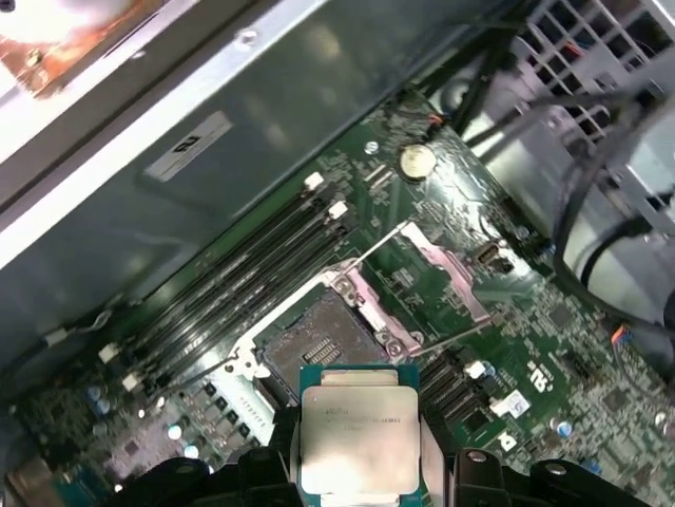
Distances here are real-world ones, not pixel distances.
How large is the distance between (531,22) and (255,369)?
246 mm

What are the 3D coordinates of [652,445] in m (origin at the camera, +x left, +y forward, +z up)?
(-0.184, 0.241, -0.109)

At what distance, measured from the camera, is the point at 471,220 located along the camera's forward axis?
0.244m

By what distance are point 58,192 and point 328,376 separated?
0.341 ft

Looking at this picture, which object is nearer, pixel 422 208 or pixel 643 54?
pixel 643 54

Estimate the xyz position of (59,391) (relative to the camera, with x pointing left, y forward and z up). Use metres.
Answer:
(0.162, 0.244, -0.078)

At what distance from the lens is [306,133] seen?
205 millimetres

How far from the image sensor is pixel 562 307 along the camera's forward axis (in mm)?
242

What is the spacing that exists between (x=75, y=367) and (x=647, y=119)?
0.316 metres

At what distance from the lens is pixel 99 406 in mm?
236

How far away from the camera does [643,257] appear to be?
256 millimetres

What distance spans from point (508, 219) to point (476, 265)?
1.31 inches

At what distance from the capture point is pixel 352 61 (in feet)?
0.525

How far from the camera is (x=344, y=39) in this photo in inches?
5.20

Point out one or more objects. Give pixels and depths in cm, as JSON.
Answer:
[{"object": "small silvery square cpu", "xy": [359, 437], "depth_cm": 15.0}]

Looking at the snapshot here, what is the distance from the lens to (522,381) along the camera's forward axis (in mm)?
242

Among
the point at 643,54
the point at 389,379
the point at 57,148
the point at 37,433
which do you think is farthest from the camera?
the point at 37,433

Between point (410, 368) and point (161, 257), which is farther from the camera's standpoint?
point (161, 257)
